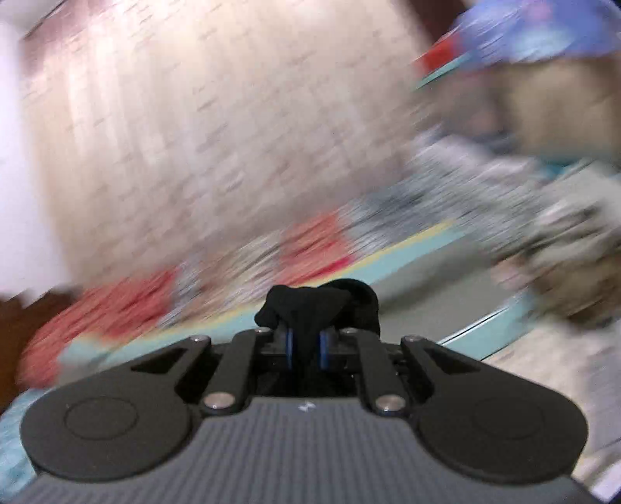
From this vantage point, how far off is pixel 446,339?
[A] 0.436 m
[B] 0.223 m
A
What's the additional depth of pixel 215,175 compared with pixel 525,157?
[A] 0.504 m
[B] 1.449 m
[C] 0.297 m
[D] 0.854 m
D
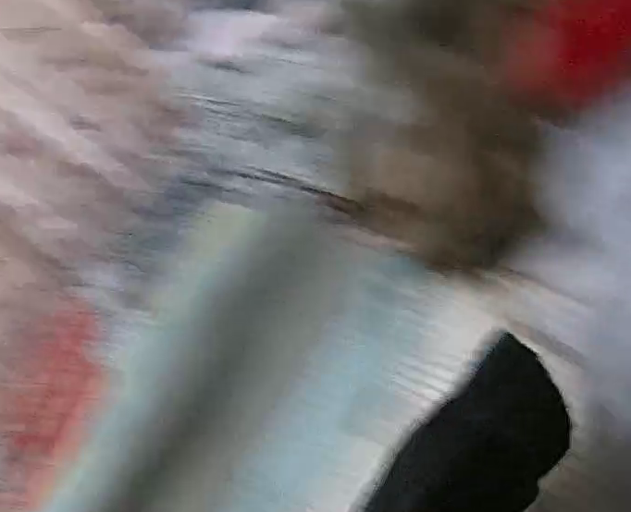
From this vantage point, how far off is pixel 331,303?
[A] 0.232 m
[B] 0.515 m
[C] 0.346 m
B
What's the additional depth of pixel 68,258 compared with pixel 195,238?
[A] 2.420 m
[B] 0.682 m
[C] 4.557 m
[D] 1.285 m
B
